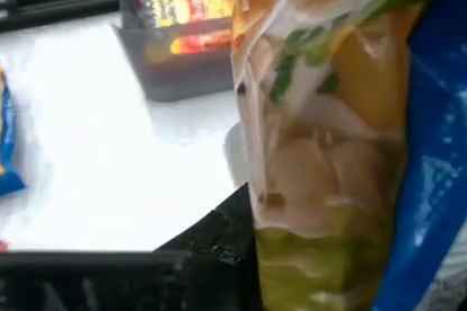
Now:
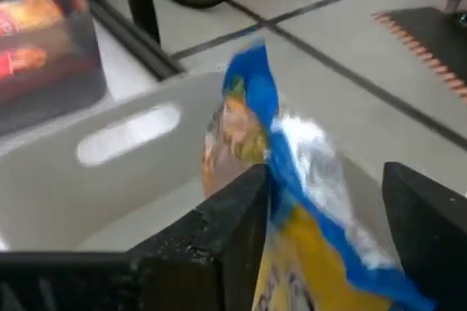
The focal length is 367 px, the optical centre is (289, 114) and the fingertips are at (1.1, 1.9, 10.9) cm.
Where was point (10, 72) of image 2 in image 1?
[202, 45]
